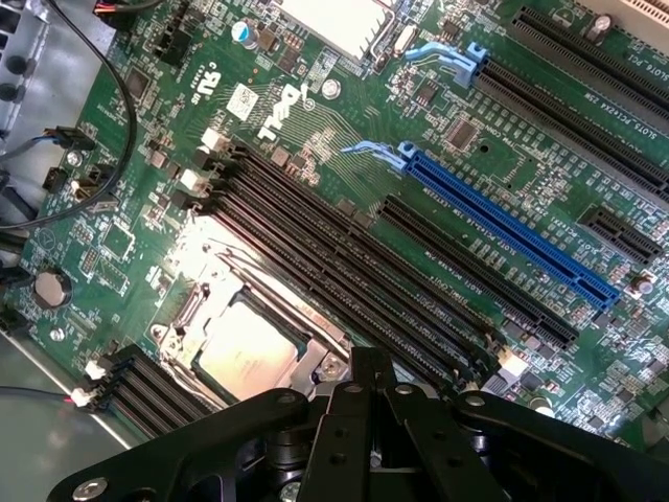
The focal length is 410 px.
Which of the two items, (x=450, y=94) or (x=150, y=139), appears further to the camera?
(x=150, y=139)

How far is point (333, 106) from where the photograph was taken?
17.2 centimetres

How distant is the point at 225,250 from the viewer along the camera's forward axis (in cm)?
19.5

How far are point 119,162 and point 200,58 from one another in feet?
0.196

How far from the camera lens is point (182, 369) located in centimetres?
21.1

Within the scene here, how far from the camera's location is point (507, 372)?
15.5 cm

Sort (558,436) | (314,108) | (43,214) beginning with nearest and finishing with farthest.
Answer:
1. (558,436)
2. (314,108)
3. (43,214)

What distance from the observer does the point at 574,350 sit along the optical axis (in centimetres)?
16.1

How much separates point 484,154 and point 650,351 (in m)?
0.098

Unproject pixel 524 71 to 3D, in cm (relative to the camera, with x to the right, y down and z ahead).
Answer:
(7.0, -6.8, 15.1)

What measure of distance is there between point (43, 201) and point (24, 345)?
0.281 feet

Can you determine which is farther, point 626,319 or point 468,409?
point 626,319

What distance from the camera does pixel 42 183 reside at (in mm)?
235

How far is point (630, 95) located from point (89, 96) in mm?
234

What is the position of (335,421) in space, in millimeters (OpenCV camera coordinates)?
(0, 38, 93)

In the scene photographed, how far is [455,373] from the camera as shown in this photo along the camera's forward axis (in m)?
0.169

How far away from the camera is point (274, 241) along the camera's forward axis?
186 millimetres

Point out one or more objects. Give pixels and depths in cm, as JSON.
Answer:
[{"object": "metal-framed socket", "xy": [224, 273], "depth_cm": 19.3}, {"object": "green motherboard", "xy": [314, 126], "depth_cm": 17.6}, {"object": "cpu", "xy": [248, 355], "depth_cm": 19.2}]
